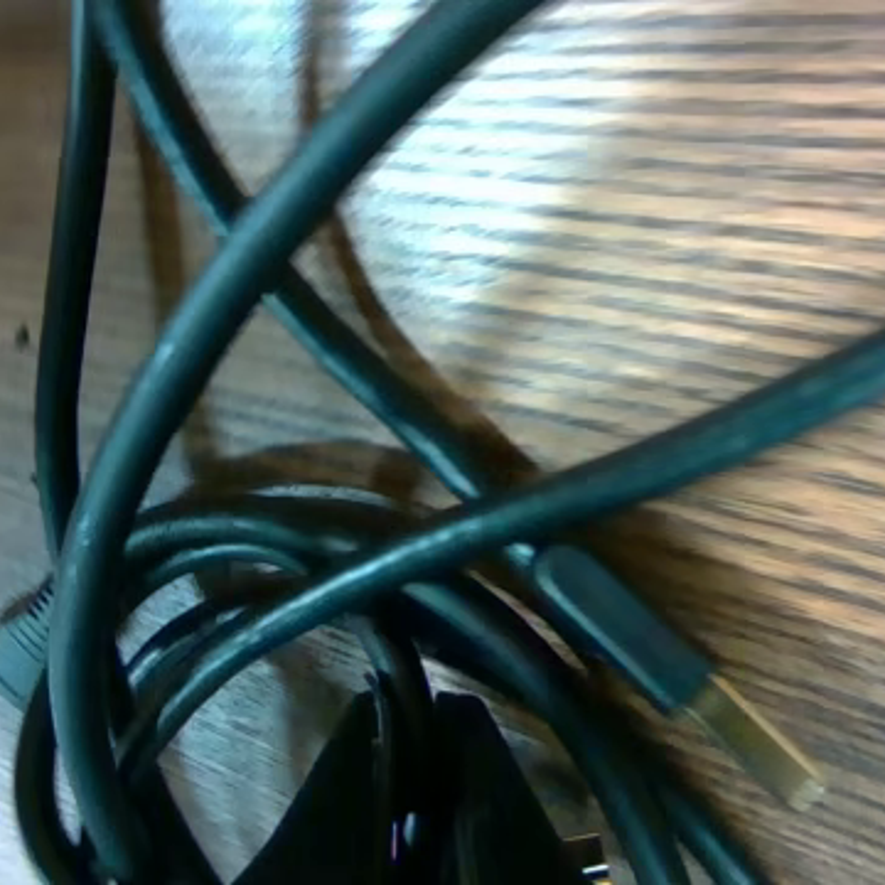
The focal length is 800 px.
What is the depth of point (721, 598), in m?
0.085
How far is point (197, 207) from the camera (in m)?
0.101
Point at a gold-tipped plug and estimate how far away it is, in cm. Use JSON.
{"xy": [782, 770], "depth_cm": 8.6}
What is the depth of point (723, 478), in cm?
8.1
